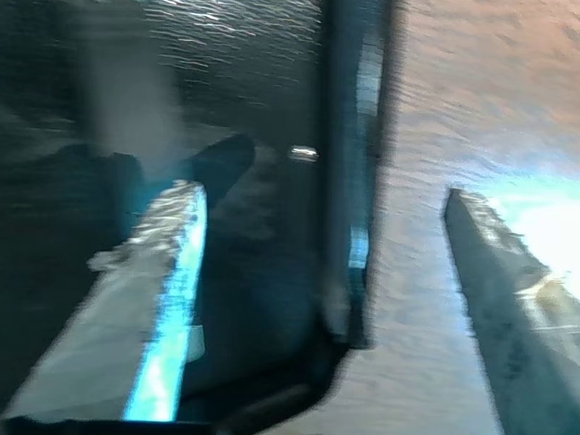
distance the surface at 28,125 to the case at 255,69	14 centimeters
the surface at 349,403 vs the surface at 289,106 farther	the surface at 349,403
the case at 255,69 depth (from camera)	29 centimeters
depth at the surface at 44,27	24 centimeters
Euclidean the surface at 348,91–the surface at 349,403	36 centimeters
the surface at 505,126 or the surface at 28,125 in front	the surface at 28,125
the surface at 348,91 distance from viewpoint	28 centimeters
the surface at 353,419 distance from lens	52 centimeters
